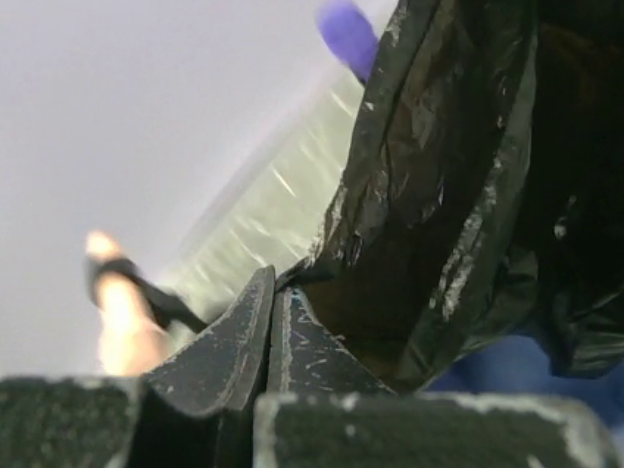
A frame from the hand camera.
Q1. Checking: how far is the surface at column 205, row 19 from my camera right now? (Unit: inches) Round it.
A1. 29 inches

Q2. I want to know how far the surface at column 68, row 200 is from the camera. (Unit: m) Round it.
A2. 0.70 meters

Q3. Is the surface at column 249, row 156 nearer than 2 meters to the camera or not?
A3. yes

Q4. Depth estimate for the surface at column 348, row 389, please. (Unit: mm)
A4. 78 millimeters

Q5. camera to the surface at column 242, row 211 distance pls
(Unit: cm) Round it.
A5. 85 centimeters

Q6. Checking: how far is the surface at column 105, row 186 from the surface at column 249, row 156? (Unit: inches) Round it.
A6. 9 inches

